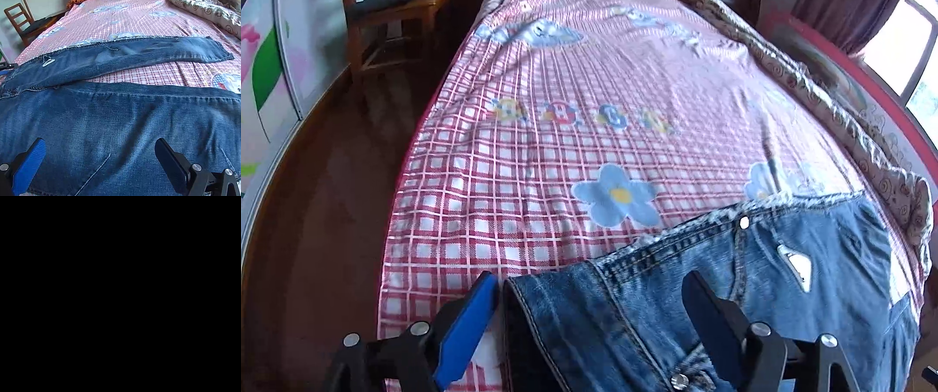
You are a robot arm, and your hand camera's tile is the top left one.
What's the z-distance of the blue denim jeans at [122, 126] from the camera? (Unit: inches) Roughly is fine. 8 in.
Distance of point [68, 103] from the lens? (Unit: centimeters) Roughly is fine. 24 cm.
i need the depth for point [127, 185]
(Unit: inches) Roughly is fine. 6 in.
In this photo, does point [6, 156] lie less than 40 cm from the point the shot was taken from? Yes.
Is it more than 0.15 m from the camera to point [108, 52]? Yes.
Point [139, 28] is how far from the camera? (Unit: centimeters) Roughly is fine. 47 cm.
